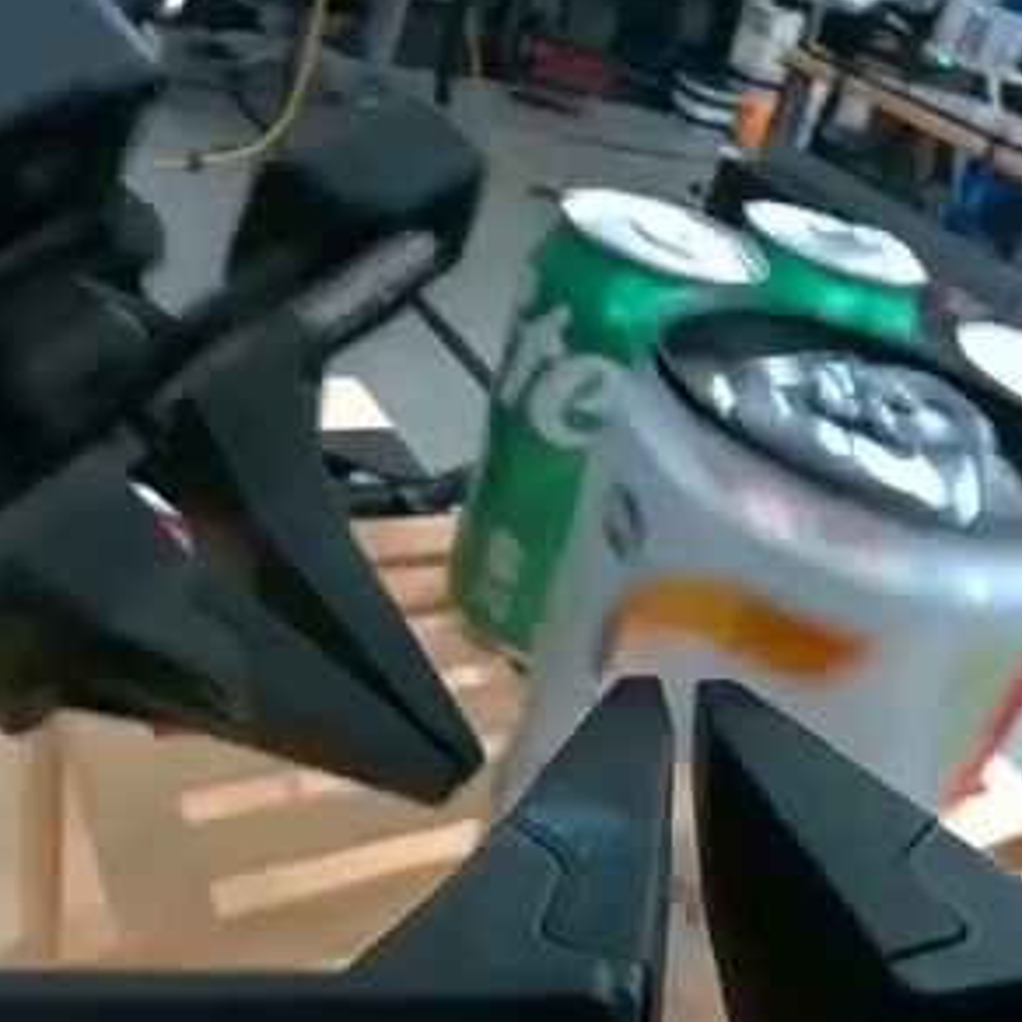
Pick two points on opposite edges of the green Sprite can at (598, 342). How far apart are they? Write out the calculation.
Real size: about 12.2 cm
Edge pixels: (448, 582), (682, 209)
Apparent size = sqrt((682 - 448)^2 + (582 - 209)^2) = 440 px
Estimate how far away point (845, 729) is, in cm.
11.7
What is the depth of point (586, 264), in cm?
27.1
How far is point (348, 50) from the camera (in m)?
4.508
